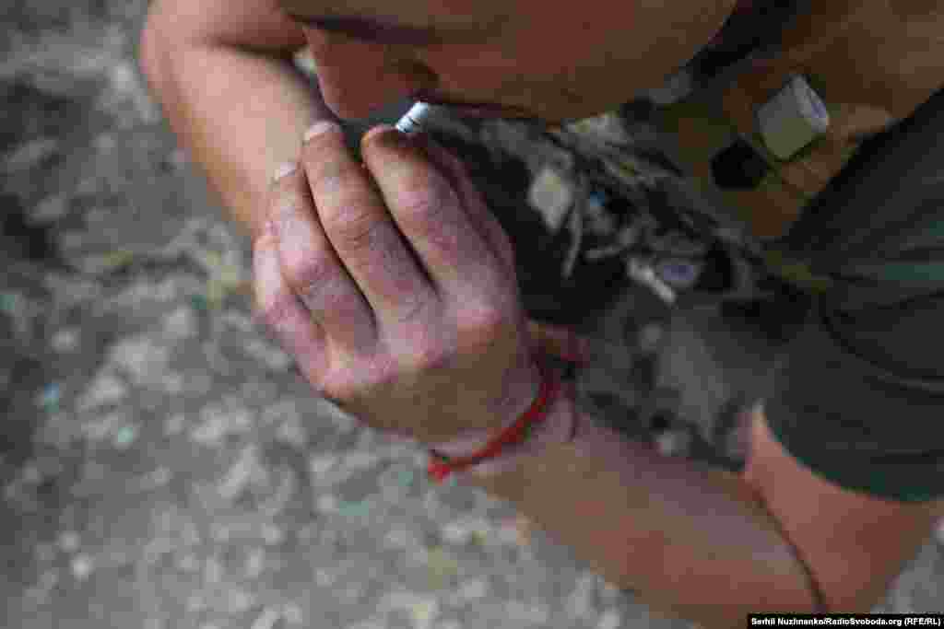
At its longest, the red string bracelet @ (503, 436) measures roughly 6.3 cm.
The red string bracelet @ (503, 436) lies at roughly 66.4 cm from the camera.
